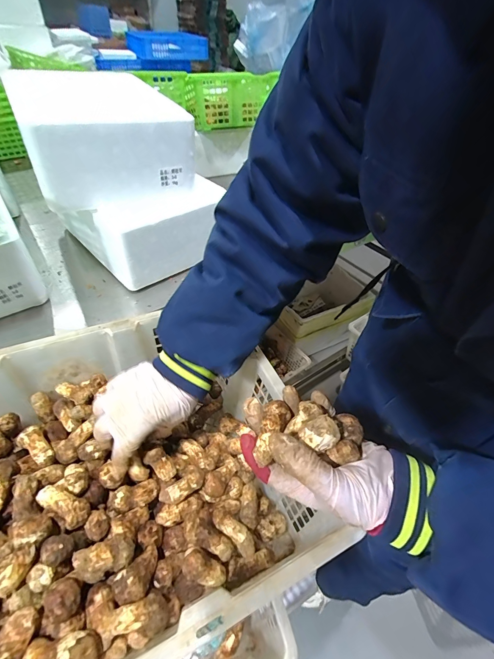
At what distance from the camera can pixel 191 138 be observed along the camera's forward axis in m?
0.479

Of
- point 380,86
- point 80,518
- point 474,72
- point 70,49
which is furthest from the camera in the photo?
point 70,49

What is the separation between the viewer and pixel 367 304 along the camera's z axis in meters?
1.394

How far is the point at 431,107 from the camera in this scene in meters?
0.159

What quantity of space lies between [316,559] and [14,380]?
0.407m

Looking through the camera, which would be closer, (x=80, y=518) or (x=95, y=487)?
(x=80, y=518)

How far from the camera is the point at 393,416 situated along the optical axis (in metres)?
0.408

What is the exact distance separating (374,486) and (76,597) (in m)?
0.277

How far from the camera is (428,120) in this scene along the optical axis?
0.536 ft

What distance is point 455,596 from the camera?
7.64 inches

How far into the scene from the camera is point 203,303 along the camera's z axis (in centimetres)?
33.0

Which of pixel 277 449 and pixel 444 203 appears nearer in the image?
pixel 444 203

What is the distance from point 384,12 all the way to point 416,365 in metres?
0.297

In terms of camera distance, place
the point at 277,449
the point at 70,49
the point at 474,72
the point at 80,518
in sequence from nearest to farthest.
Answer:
the point at 474,72
the point at 277,449
the point at 80,518
the point at 70,49

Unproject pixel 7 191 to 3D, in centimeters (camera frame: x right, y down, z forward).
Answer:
(-48.3, -27.8, 63.7)

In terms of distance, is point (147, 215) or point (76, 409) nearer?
point (76, 409)

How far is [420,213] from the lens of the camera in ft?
0.639

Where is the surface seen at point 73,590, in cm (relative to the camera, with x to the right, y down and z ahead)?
(-15.5, 23.2, 27.7)

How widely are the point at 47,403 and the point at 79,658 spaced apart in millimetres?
284

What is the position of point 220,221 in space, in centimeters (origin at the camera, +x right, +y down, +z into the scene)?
(-3.0, -11.9, 35.1)

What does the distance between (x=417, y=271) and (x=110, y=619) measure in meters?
0.375

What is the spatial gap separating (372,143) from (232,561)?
1.405 feet

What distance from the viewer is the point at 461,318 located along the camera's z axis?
0.614ft
